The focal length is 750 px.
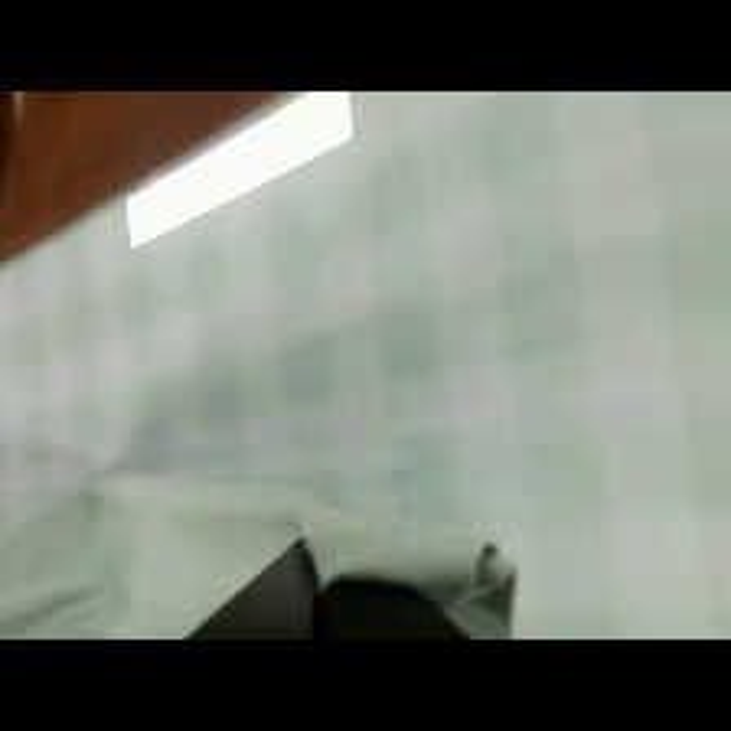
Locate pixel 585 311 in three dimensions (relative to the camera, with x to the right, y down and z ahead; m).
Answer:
(0.123, -0.043, 0.343)

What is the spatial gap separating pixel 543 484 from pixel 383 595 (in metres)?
0.23

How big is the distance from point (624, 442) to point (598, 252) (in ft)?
0.28

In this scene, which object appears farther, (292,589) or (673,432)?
(673,432)

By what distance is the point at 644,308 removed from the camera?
32.6 centimetres

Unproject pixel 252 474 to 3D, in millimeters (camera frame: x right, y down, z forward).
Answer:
(-41, 43, 470)

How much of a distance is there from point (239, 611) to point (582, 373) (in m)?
0.25

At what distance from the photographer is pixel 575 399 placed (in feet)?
1.14

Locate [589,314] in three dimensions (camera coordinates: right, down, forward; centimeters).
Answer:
(12.4, -4.2, 34.2)

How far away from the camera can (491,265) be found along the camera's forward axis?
0.37 m

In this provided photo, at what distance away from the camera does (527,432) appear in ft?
1.19

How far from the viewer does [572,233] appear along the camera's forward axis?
13.57 inches

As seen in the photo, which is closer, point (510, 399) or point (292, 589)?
point (292, 589)

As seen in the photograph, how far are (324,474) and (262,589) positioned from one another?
0.28 m

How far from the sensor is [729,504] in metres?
0.31

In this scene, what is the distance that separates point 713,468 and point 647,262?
0.300ft

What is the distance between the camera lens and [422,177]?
39.3 cm

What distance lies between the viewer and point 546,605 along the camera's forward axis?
1.174 ft

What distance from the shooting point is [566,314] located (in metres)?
0.35

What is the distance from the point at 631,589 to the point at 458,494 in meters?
0.09
